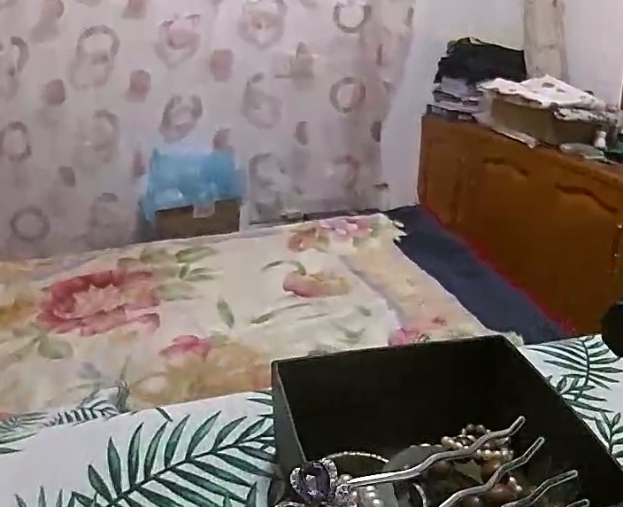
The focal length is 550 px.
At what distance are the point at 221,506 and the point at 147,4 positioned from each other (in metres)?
1.958

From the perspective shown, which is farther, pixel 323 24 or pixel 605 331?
pixel 323 24

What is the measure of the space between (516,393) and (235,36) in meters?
1.951

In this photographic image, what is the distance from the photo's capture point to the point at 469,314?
103.9 cm

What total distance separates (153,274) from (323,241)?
42.9 centimetres

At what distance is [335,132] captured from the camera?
2.162 meters

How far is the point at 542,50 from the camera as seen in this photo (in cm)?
195.4

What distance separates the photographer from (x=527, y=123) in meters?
1.730

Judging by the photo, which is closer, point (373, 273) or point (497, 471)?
point (497, 471)

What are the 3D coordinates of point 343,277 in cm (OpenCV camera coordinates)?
(7.0, 5.3, 119.5)

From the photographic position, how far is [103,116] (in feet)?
6.130

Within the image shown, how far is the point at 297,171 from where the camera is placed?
217.1 cm

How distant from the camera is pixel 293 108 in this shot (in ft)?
6.875

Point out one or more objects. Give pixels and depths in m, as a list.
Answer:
- cluttered wooden cabinet (602,214): 1.443 m

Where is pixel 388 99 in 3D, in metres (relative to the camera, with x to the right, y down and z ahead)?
(0.303, -0.647, 2.185)

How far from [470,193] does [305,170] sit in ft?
2.119

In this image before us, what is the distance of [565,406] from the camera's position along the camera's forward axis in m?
0.223

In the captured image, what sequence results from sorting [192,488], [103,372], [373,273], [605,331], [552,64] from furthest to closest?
1. [552,64]
2. [373,273]
3. [103,372]
4. [192,488]
5. [605,331]
